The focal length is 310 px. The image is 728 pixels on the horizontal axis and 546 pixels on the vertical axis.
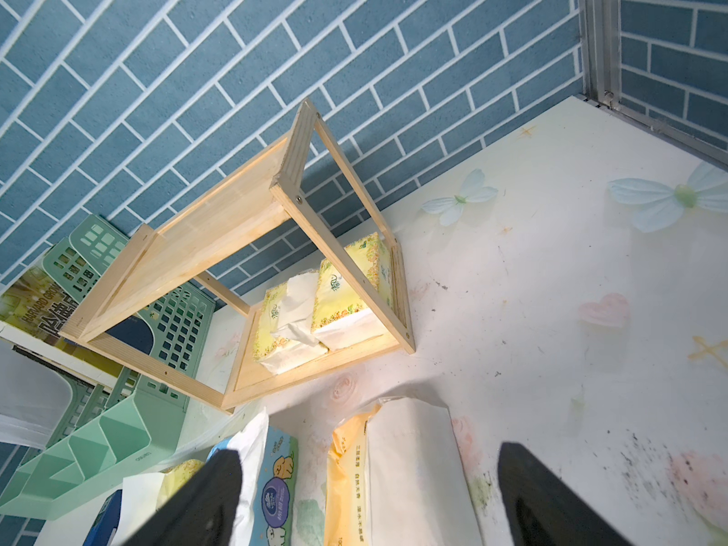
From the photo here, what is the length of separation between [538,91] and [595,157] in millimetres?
171

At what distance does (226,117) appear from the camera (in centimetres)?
48.0

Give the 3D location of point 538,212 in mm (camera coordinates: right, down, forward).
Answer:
(219, -70, 390)

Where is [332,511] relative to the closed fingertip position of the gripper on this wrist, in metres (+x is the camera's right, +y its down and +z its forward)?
(-0.027, 0.139, 0.165)

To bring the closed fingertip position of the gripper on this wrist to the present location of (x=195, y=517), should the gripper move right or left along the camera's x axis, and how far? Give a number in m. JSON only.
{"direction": "left", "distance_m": 0.039}

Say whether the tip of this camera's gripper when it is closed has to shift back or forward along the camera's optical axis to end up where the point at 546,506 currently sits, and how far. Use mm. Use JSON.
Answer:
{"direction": "back", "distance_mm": 25}

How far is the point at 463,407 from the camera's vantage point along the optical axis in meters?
0.29

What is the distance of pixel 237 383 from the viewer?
459 mm

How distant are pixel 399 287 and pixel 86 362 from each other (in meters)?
0.54

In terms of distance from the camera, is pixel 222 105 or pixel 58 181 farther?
pixel 58 181

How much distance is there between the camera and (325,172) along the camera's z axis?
0.56 meters

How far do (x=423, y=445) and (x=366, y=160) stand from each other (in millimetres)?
435

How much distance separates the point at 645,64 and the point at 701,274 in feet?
1.03

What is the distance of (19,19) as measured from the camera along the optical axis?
0.39 m

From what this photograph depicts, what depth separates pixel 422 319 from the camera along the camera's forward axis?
383 mm

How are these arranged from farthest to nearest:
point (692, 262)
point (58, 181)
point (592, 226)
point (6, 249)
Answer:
point (6, 249), point (58, 181), point (592, 226), point (692, 262)

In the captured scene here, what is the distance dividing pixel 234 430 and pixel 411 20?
1.935 ft

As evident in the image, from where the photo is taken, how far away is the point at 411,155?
1.798 ft

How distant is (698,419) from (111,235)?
0.79 m

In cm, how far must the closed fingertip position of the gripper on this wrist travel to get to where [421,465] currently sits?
17.5

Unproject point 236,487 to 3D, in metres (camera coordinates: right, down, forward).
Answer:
(-0.039, 0.062, 0.092)

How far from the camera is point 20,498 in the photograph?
47.9cm

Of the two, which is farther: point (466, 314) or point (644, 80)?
point (644, 80)

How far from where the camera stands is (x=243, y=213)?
10.82 inches

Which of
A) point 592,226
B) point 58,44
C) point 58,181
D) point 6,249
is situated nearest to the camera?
point 592,226

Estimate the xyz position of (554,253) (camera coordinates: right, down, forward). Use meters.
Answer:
(0.212, -0.020, 0.345)

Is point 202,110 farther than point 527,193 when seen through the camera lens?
Yes
